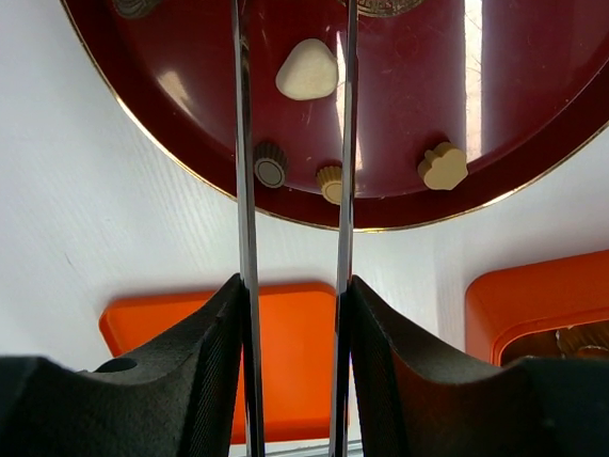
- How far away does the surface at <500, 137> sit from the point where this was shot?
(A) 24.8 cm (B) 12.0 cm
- (A) 24.8 cm
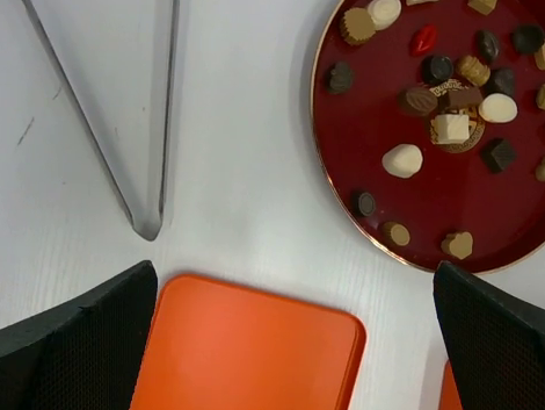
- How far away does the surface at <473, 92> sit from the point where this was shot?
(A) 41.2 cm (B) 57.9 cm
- (A) 41.2 cm
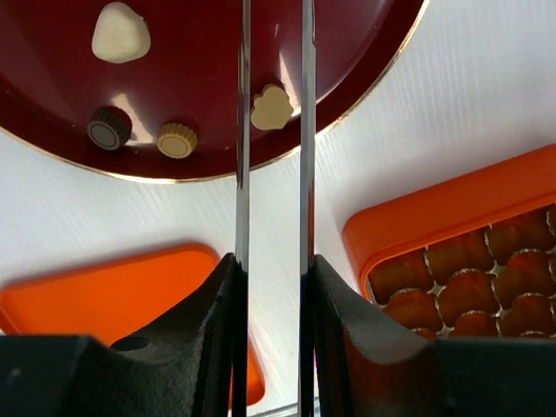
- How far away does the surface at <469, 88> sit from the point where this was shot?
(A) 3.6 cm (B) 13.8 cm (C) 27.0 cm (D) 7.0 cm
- (C) 27.0 cm
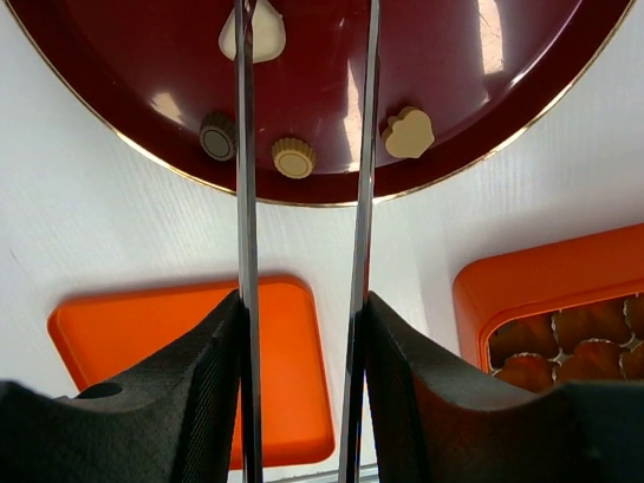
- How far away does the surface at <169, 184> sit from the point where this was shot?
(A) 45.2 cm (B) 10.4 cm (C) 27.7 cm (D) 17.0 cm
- (C) 27.7 cm
